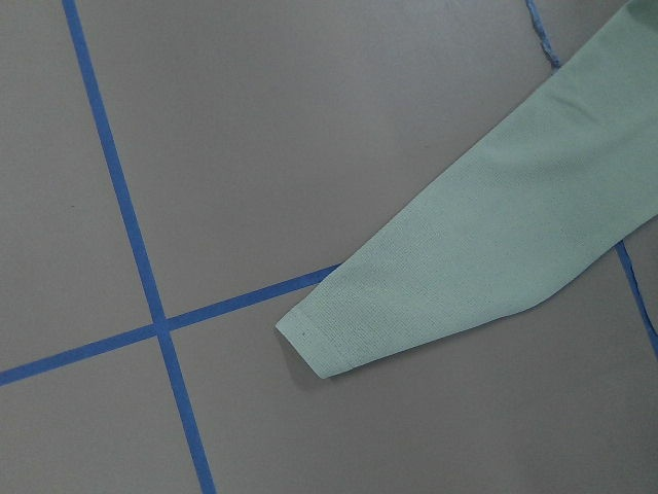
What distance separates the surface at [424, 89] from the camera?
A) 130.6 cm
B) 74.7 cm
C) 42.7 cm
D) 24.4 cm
C) 42.7 cm

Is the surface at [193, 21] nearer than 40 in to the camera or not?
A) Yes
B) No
A) Yes

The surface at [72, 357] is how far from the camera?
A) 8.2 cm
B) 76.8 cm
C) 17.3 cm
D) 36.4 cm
D) 36.4 cm

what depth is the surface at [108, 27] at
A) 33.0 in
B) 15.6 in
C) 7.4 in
B) 15.6 in

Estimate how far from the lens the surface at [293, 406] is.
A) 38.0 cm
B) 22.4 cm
A) 38.0 cm

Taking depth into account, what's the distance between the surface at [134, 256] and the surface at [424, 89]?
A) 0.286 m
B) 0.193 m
A) 0.286 m

